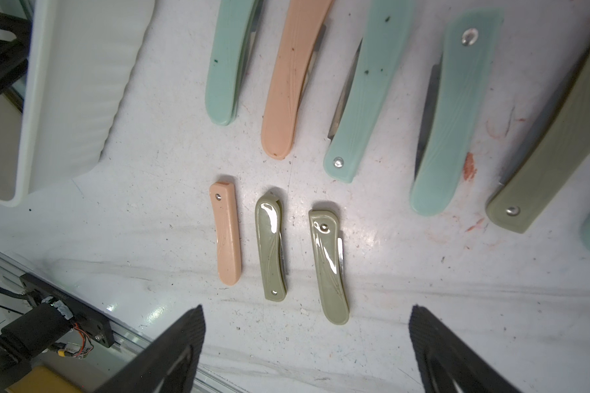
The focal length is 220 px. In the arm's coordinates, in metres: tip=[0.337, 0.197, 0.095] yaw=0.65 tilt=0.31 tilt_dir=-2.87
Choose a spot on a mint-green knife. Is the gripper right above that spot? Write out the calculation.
Mint-green knife: pixel (239, 9)
Where the gripper would land: (335, 235)
Gap right in the image ≈ -0.060 m
Gap up in the image ≈ 0.129 m
Image right, in the arm's axes = (cos(yaw), sin(yaw)) = (cos(0.65), sin(0.65)) = (0.796, 0.605)
Image up, in the arm's axes = (-sin(yaw), cos(yaw)) = (-0.605, 0.796)
Move = gap right × image right + gap up × image up = -0.060 × (0.796, 0.605) + 0.129 × (-0.605, 0.796) = (-0.126, 0.066) m
New position = tip + move = (0.337, 0.197) + (-0.126, 0.066) = (0.211, 0.263) m
Distance to move = √((-0.126)² + 0.066²) = 0.142 m
Lined up (within 0.02 m)? 0.142 ≥ 0.02, so no
